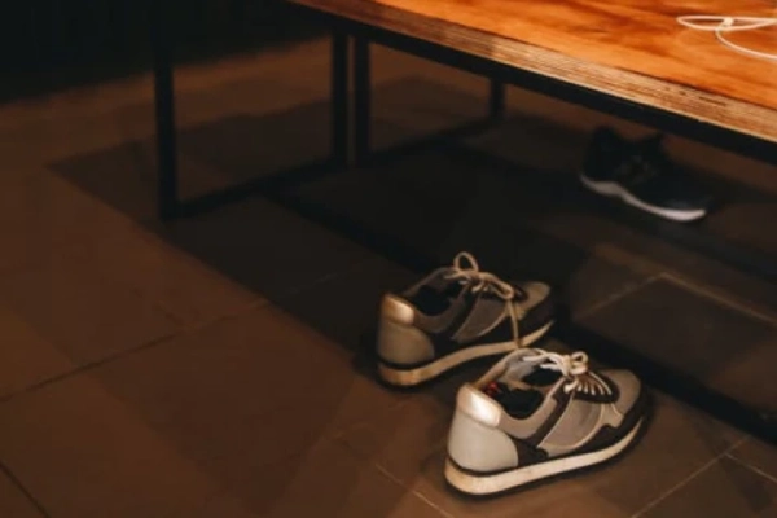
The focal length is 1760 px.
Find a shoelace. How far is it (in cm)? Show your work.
Location: (486, 284)
Edge pixels: (456, 257), (521, 342)
Size in the image = sqrt((521 - 456)^2 + (342 - 257)^2) = 107 px
True size ≈ 12.8 cm
Distance from the camera = focal length * true size / size in the image = 1760 * 12.8 / 107 = 210.5 cm
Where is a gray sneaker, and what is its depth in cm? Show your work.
Location: (539, 421)
Edge pixels: (448, 450), (642, 390)
Size in the image = sqrt((642 - 448)^2 + (450 - 390)^2) = 203 px
True size ≈ 22.2 cm
Distance from the camera = focal length * true size / size in the image = 1760 * 22.2 / 203 = 192.5 cm
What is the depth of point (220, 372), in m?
2.095
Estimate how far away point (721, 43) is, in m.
1.786
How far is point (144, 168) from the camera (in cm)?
268.8
